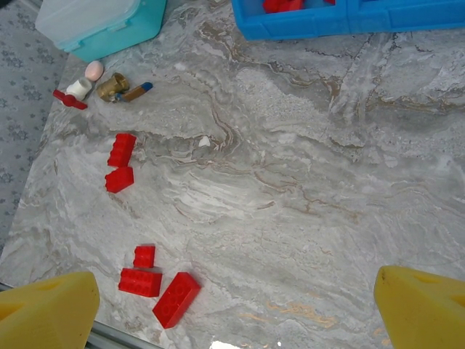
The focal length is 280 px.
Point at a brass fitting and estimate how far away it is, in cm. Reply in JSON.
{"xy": [117, 85], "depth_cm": 56.2}
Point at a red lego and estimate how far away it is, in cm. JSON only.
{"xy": [182, 292], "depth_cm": 35.5}
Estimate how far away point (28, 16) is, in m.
0.744
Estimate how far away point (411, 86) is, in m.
0.313
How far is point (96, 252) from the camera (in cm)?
48.8
